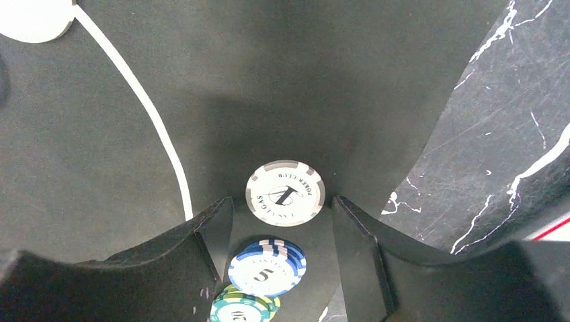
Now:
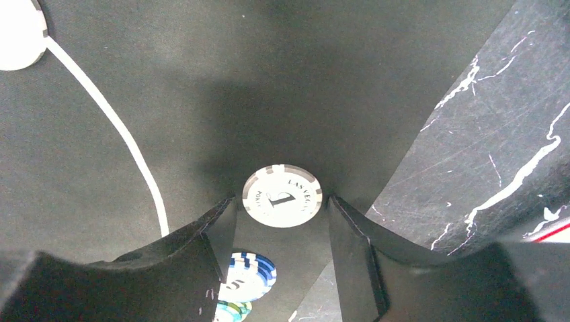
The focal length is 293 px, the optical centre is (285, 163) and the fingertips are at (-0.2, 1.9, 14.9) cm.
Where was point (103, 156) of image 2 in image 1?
[128, 134]
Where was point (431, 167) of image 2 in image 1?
[468, 129]
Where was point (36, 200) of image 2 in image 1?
[60, 188]
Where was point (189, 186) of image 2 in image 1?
[211, 166]
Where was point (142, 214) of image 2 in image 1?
[166, 198]
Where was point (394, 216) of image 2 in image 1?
[430, 189]
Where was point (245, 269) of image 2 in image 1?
[274, 256]
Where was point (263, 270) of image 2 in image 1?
[292, 258]
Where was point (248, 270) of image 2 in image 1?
[277, 258]
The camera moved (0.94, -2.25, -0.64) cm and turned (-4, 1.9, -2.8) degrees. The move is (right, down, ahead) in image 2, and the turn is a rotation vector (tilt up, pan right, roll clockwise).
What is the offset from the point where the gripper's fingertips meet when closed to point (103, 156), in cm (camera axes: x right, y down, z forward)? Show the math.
Match in image 1: (128, 134)
Lens distortion: small
Without the rotation = (128, 134) rotated by (4, -1.9, 2.8) degrees = (116, 104)
Shift in y = 104 - 156 = -52 px
Pixels from centre = 104 - 163 = -59 px
Depth = (focal length × move down - pixels from centre × move ahead) / shift = (293 × (-2.25) - (-59) × (-0.64)) / (-52) = (-659.25 - 37.76) / (-52) = -697.01 / (-52) = 13.4 cm
Right of the camera = (x - centre x) × depth / focal length = (103 - 285) × 13.4 / 293 = -8.3 cm
Down from the camera = (y - centre y) × depth / focal length = (156 - 163) × 13.4 / 293 = -0.3 cm
From the fingertips = (right, down, depth) - fingertips = (-8.3, -0.3, 13.4) - (-0.2, 1.9, 14.9) = (-8.1, -2.2, -1.5) cm
Would closing now pinch that exact spot? no
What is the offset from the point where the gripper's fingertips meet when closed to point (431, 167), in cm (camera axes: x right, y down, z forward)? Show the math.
Match in image 1: (468, 129)
Lens distortion: small
Without the rotation = (468, 129) rotated by (4, -1.9, 2.8) degrees = (458, 118)
Shift in y = 118 - 167 = -49 px
Pixels from centre = 118 - 163 = -45 px
Depth = (focal length × move down - pixels from centre × move ahead) / shift = (293 × (-2.25) - (-45) × (-0.64)) / (-49) = (-659.25 - 28.8) / (-49) = -688.05 / (-49) = 14.0 cm
Right of the camera = (x - centre x) × depth / focal length = (431 - 285) × 14.0 / 293 = 7.0 cm
Down from the camera = (y - centre y) × depth / focal length = (167 - 163) × 14.0 / 293 = 0.2 cm
From the fingertips = (right, down, depth) - fingertips = (7.0, 0.2, 14.0) - (-0.2, 1.9, 14.9) = (7.2, -1.7, -0.9) cm
Would closing now pinch that exact spot? no
